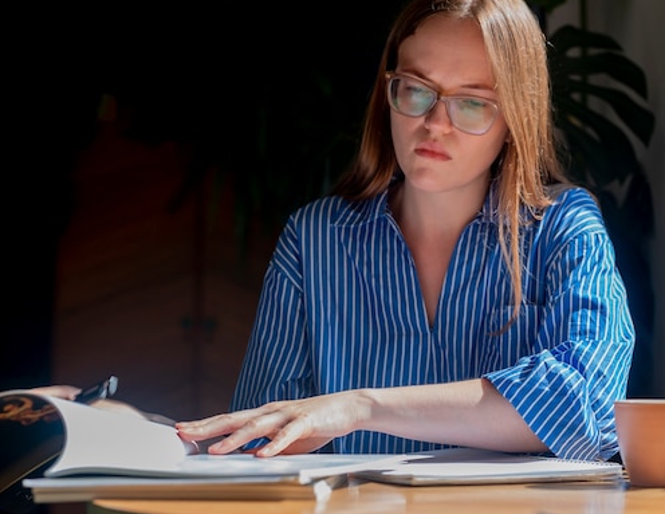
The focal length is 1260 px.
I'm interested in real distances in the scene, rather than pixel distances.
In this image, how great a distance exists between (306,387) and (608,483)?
0.64 metres

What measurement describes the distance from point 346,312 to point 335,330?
0.03m

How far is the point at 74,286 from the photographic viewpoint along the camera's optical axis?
4.47 meters

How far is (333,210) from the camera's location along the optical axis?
186 centimetres

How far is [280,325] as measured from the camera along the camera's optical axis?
5.90ft

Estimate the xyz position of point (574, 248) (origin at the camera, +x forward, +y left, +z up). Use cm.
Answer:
(164, -32, 1)

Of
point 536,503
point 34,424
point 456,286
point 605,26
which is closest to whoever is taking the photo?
point 536,503

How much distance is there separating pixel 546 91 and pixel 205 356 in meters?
2.84

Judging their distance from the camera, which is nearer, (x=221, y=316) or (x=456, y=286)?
(x=456, y=286)

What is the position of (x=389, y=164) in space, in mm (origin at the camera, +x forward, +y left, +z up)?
(1907, -86, 140)

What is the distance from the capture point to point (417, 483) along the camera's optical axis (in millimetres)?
1153

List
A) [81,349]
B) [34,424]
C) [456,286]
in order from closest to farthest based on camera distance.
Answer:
[34,424]
[456,286]
[81,349]

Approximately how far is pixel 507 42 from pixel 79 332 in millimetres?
2976

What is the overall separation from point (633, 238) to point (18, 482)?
4.66 feet

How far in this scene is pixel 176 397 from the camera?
175 inches

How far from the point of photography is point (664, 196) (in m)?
2.28

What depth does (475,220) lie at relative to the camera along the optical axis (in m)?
1.77

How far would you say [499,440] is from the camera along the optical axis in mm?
1423

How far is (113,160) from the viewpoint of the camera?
179 inches

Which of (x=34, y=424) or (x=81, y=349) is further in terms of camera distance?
(x=81, y=349)

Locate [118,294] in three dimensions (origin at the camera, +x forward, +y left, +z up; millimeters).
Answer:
(4497, 759, -133)

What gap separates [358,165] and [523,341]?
42 cm
